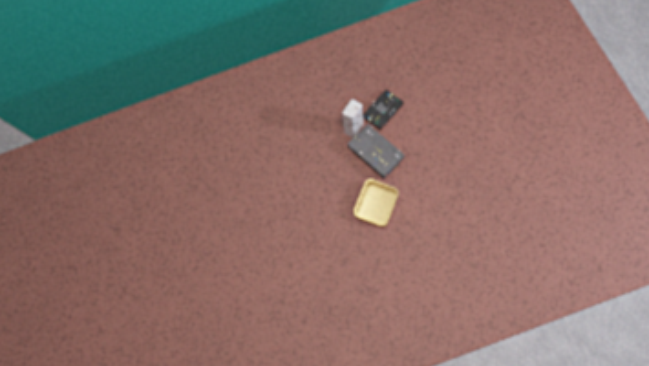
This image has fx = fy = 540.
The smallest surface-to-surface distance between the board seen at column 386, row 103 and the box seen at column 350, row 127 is 0.5 inches.
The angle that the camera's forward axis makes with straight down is 17 deg.
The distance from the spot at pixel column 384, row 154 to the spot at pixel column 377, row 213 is 4.1 inches.
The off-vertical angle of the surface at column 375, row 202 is 90 deg.
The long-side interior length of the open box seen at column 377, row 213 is 2.6 inches.
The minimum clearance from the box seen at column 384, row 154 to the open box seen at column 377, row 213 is 0.5 inches.
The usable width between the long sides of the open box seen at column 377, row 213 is 2.2 inches.
